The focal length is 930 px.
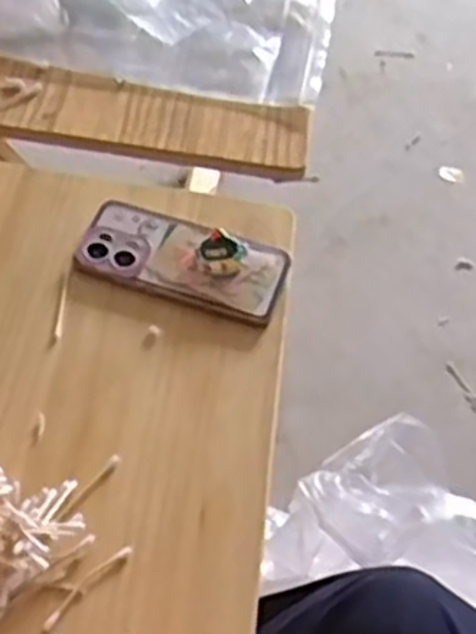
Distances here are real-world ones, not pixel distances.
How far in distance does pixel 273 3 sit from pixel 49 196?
0.393 metres

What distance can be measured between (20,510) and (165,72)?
0.510 meters

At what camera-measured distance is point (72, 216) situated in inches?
30.38

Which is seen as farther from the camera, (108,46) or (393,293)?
(393,293)

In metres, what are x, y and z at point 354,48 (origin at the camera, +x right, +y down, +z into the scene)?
(0.255, -0.594, 2.034)

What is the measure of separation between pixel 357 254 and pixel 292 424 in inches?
14.14

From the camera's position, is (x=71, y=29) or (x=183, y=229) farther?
(x=71, y=29)

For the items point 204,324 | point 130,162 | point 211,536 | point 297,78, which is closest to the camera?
point 211,536

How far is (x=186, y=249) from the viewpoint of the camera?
0.754 metres

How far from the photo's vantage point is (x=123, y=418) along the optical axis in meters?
0.664

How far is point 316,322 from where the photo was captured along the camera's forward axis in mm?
1406

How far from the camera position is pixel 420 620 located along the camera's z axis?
0.553 m

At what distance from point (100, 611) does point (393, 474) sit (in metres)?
0.447

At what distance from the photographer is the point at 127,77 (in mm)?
914

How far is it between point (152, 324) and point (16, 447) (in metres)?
0.143

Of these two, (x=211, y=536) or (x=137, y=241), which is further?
(x=137, y=241)

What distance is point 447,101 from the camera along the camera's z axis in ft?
6.415

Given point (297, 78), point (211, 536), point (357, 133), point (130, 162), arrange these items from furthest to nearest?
point (357, 133) → point (297, 78) → point (130, 162) → point (211, 536)

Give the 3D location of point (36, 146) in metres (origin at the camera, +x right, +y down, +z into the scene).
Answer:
(-0.188, -0.160, 0.849)

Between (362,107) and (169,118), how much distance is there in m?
1.088

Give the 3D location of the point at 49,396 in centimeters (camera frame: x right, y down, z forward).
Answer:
(-13.5, 5.7, 66.2)

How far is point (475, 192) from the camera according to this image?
1766mm

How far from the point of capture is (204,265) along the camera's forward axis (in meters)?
0.734
